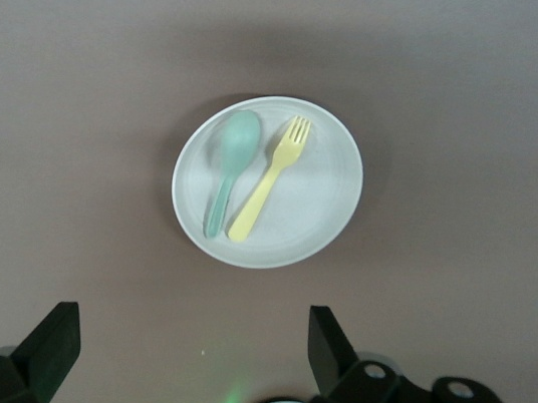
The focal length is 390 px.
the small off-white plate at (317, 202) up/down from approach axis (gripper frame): 1.4 cm up.
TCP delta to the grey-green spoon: 2.2 cm right, 5.1 cm up, 24.6 cm forward.
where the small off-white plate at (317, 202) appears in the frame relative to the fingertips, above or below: Above.
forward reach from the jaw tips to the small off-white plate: 28.0 cm.
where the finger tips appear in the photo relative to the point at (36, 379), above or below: Above.
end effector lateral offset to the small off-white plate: 12.1 cm right.
